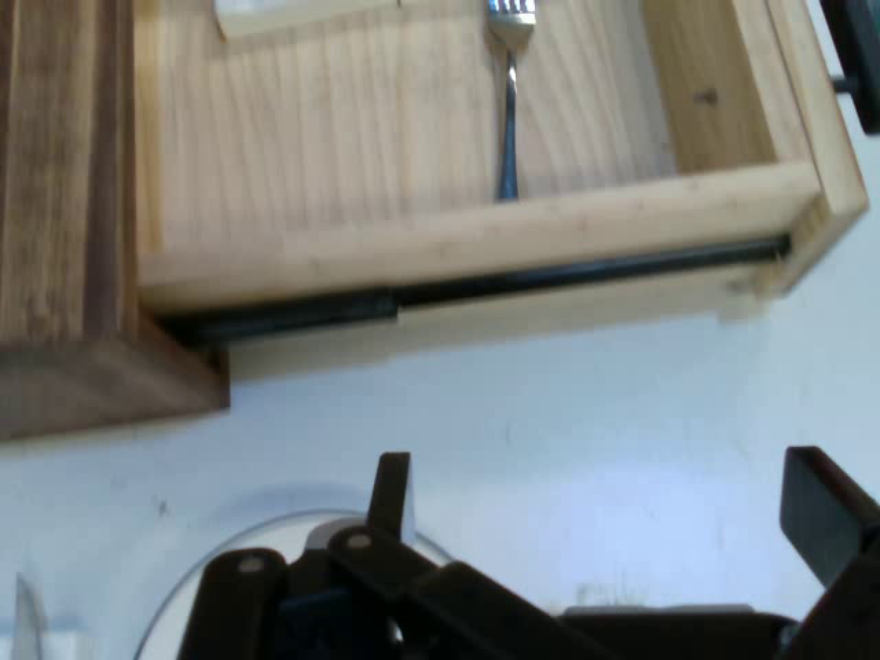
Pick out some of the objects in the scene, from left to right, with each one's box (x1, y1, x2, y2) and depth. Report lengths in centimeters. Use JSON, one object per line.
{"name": "wooden drawer", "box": [0, 0, 866, 436], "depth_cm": 45.9}
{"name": "knife", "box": [11, 575, 44, 660], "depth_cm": 41.6}
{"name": "white plate", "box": [136, 512, 451, 660], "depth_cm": 39.7}

